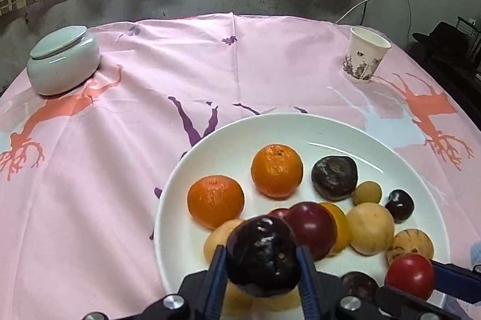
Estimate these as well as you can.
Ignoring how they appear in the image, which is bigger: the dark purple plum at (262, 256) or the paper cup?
The paper cup

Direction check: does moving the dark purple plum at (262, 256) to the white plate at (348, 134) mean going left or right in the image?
Right

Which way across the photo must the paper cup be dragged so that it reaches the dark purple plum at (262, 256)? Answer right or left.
Left

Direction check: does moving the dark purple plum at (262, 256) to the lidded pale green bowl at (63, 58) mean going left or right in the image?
Left

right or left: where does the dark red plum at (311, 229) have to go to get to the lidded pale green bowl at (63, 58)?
Left

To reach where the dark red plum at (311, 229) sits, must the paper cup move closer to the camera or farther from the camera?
Closer

